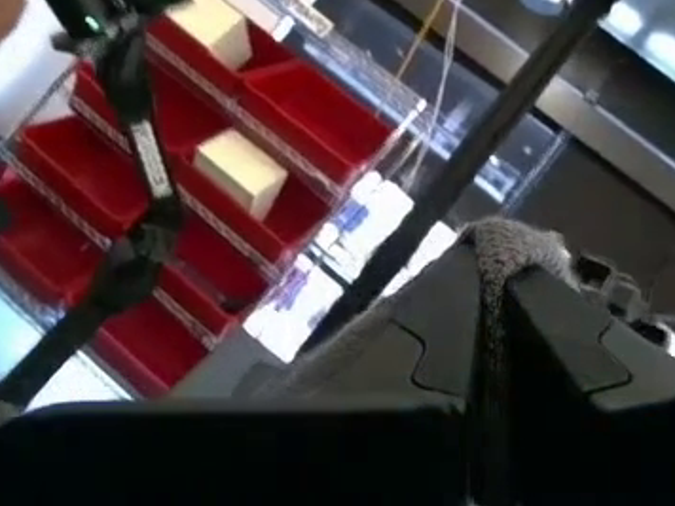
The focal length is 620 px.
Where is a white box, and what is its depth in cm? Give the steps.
Location: (245, 173)
Endpoints: (208, 142), (275, 197)
Size in pixels = √((275 - 208)² + (197 - 142)²) = 87 px
Real size ≈ 36.4 cm
Distance = focal length × real size / size in pixels = 620 × 36.4 / 87 = 259.4 cm
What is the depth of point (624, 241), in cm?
356.2
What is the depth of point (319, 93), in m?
2.80
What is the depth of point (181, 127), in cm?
262.3
